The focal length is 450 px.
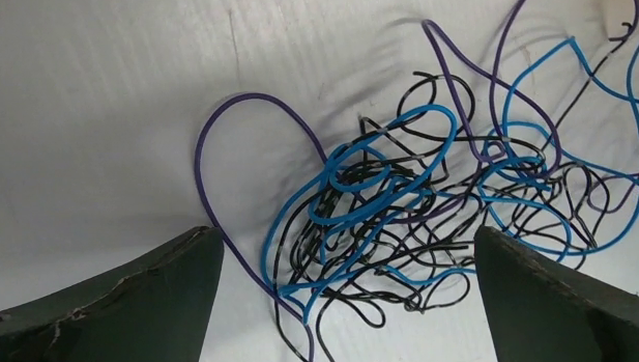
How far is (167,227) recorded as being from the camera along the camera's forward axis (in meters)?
0.154

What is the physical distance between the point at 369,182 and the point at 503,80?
76 millimetres

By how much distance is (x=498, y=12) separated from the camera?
173mm

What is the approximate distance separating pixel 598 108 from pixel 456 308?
0.408 ft

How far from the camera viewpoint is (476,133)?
19.0 centimetres

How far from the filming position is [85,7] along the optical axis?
4.85 inches

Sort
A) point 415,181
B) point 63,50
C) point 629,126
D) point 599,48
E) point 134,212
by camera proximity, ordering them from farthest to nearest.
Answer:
1. point 629,126
2. point 599,48
3. point 415,181
4. point 134,212
5. point 63,50

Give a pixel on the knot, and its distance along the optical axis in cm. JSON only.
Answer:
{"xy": [393, 209], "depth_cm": 18.1}

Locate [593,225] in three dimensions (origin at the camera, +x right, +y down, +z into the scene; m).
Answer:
(0.159, 0.026, 0.246)

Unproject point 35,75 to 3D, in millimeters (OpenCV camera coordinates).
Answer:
(-77, -29, 124)

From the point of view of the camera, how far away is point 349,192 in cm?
17.3

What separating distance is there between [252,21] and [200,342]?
0.322 ft

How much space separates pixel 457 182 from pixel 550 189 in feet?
0.205

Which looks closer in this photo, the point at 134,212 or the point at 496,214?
the point at 134,212

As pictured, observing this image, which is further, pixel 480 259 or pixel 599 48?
pixel 599 48

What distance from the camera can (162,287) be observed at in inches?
4.14

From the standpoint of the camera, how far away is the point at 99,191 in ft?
0.463

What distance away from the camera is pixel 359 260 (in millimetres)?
188
